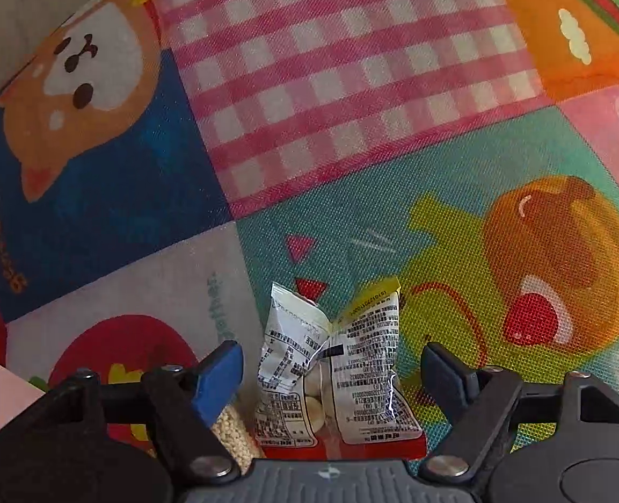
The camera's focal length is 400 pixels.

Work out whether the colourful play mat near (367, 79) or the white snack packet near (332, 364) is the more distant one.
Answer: the colourful play mat
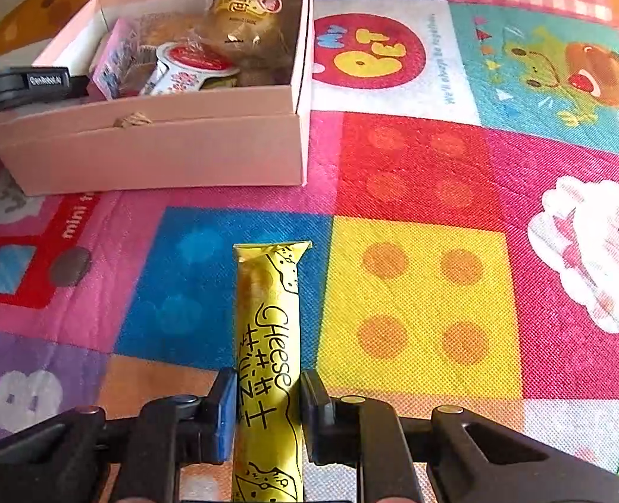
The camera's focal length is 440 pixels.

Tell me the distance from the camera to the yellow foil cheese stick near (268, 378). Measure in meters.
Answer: 0.123 m
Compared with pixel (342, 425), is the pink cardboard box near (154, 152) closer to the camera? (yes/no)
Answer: no
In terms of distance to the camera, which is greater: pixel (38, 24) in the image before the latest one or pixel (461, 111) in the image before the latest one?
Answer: pixel (38, 24) in the image before the latest one
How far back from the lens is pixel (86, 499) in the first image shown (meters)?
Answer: 0.044 m
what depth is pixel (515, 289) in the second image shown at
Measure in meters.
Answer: 0.216 m
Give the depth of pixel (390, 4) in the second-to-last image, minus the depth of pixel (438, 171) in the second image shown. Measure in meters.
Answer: -0.075 m
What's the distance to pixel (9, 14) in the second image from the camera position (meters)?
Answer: 0.468 m
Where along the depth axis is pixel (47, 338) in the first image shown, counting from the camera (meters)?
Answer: 0.214 m
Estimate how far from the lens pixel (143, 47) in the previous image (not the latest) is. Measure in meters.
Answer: 0.198 m
